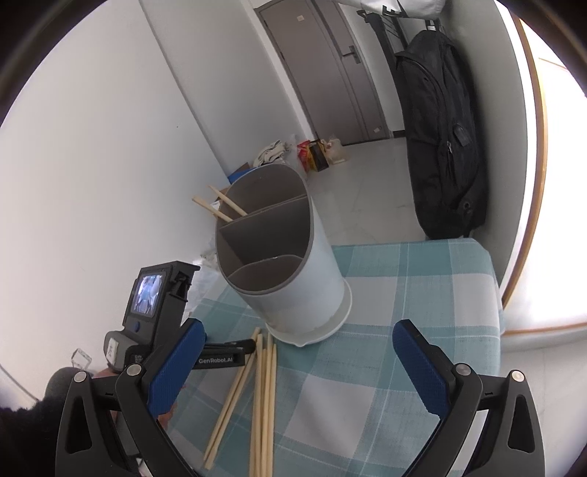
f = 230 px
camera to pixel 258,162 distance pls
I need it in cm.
144.8 cm.
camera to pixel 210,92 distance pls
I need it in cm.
118.3 cm.
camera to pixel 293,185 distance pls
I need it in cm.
21.7 cm.
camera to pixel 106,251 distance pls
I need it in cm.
73.0 cm.
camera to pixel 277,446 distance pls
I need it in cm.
16.1 cm.
